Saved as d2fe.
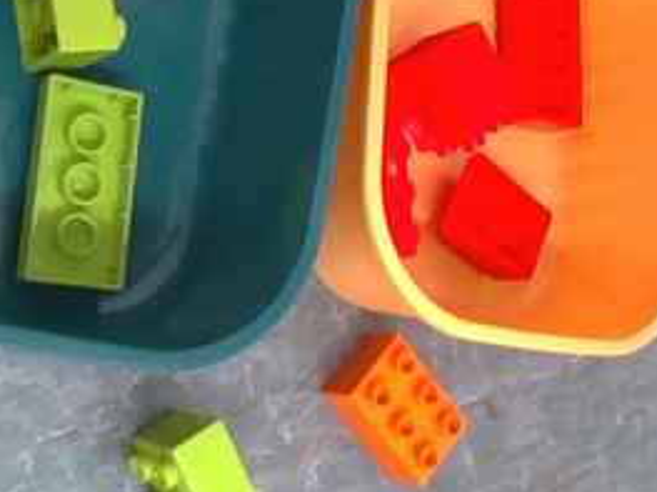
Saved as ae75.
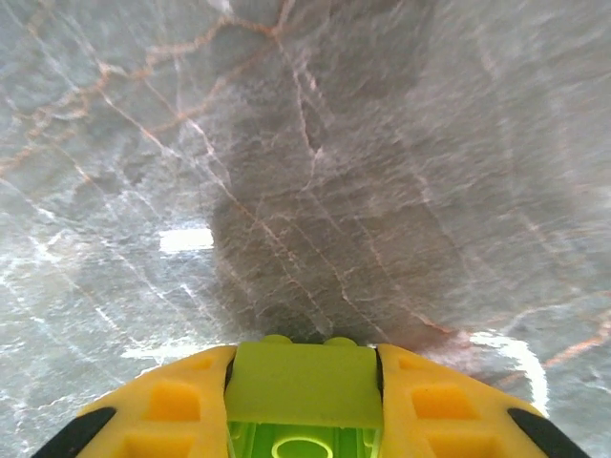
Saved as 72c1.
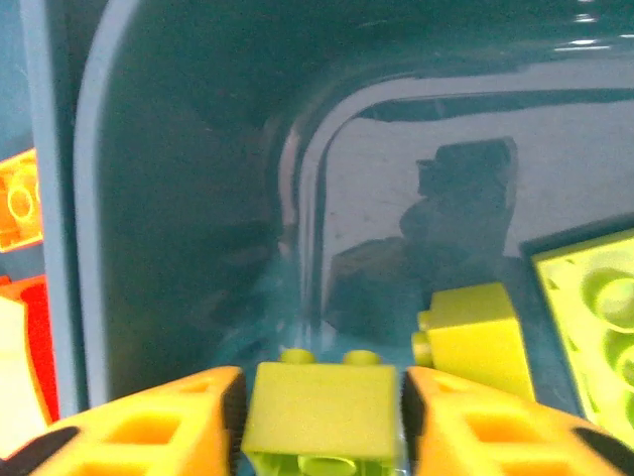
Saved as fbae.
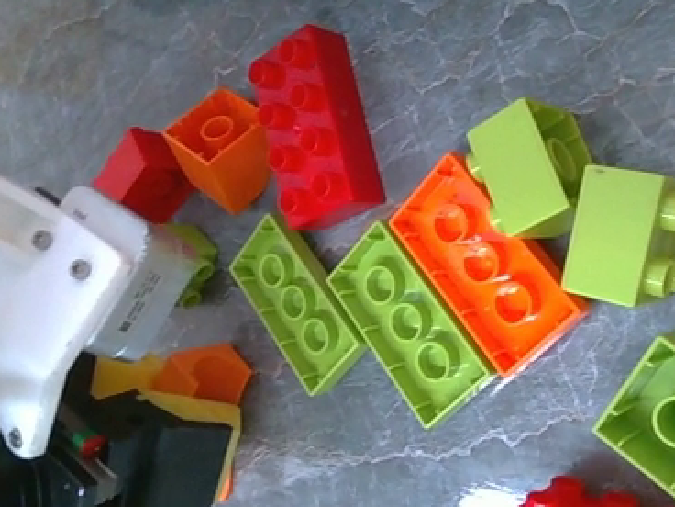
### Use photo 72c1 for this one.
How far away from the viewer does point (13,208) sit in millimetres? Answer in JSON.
{"value_mm": 151}

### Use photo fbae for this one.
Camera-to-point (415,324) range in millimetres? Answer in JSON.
{"value_mm": 238}

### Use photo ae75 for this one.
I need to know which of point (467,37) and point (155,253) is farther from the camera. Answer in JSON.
{"value": "point (155,253)"}

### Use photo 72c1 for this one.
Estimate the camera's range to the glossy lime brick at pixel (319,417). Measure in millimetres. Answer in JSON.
{"value_mm": 82}

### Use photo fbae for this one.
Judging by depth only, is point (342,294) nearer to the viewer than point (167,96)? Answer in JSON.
{"value": true}

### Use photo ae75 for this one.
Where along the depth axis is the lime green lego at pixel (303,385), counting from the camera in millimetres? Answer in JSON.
{"value_mm": 76}

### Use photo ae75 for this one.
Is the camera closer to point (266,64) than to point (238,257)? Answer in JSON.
{"value": true}

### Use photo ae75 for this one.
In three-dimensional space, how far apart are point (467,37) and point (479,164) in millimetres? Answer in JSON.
{"value_mm": 23}

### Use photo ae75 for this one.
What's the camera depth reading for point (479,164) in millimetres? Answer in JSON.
{"value_mm": 73}

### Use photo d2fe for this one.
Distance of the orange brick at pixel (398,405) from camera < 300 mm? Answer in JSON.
{"value": false}

